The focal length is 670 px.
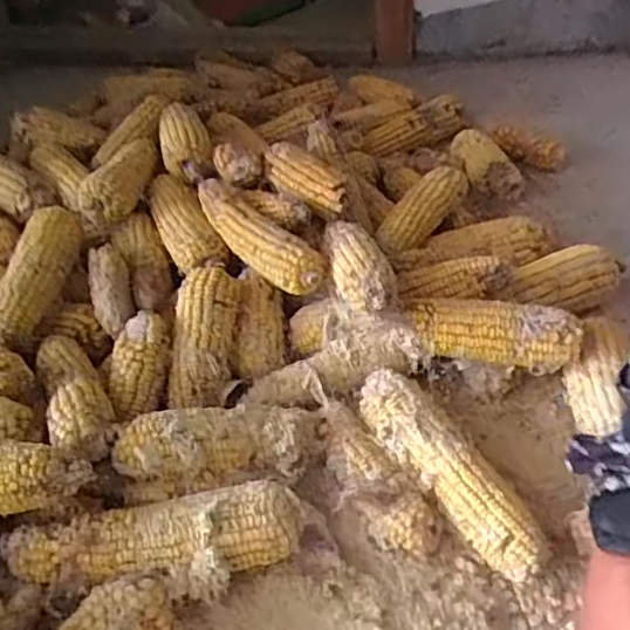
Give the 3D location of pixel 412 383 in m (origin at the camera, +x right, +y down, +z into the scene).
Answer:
(0.087, 0.061, 0.591)

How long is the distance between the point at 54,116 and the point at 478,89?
76.6cm

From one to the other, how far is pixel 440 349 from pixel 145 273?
0.316 metres

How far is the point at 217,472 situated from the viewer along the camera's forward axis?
547 millimetres

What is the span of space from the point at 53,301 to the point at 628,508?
57.1 cm

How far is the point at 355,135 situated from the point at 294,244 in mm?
375

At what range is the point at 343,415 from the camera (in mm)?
588

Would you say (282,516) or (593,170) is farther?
(593,170)

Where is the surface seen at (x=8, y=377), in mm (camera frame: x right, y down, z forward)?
(-262, 54, 570)

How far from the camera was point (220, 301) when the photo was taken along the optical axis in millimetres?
649

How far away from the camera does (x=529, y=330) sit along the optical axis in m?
0.585

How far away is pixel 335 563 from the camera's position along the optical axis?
0.509 meters

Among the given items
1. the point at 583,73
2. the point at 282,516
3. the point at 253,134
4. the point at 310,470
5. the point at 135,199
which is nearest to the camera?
the point at 282,516

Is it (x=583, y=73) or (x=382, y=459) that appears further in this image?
(x=583, y=73)

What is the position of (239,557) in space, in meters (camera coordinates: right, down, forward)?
(-0.056, 0.179, 0.490)

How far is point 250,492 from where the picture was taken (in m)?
0.508

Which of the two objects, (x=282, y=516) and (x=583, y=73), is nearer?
(x=282, y=516)

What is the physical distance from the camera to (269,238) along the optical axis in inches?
25.83

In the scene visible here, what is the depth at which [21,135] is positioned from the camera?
2.899ft

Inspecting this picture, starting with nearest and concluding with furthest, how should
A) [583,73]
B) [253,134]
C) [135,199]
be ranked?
[135,199] → [253,134] → [583,73]

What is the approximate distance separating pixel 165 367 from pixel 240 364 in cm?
7.4

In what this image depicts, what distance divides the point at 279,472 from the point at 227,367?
13.4 centimetres

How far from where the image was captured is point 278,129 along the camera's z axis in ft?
3.041
